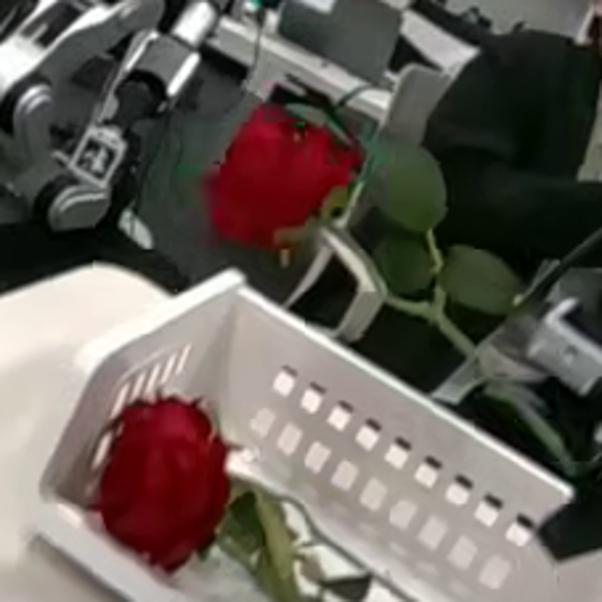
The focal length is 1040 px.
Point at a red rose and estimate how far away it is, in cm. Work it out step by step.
Location: (165, 486)
Endpoints: (103, 468), (227, 498)
Size in pixels = sqrt((227 - 103)^2 + (498 - 468)^2) = 128 px
Actual size: about 7.6 cm
Distance = focal length * actual size / size in pixels = 1040 * 7.6 / 128 = 61.8 cm
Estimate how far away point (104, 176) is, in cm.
191.3
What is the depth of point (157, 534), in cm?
57.5
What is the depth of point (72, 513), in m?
0.597
